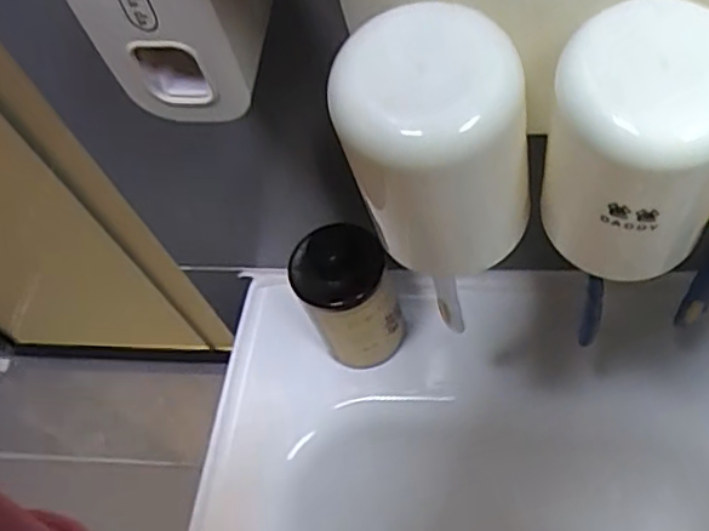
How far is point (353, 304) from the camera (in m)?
0.472
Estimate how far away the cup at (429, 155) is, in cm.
24.9
